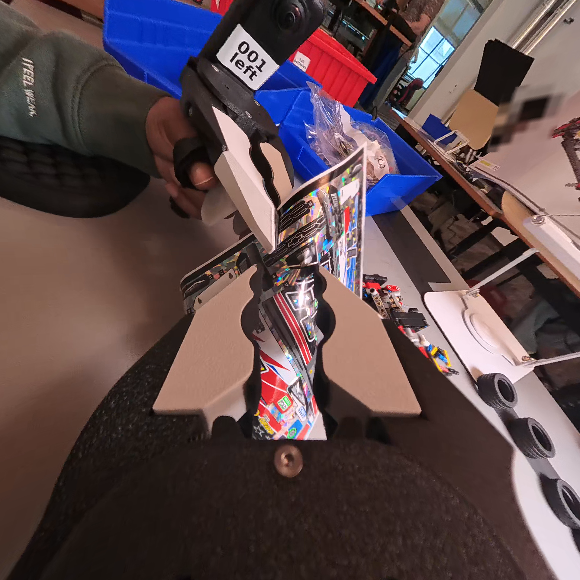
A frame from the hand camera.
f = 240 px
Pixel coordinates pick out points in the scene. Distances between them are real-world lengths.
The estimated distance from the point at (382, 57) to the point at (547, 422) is 368 cm.
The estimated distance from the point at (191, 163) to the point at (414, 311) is 26 cm.
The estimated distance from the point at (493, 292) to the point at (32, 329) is 239 cm.
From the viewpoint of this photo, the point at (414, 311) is 28 cm away.
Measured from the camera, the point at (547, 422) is 36 cm away.
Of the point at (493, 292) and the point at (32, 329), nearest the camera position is the point at (32, 329).
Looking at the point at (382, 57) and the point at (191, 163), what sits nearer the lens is the point at (191, 163).
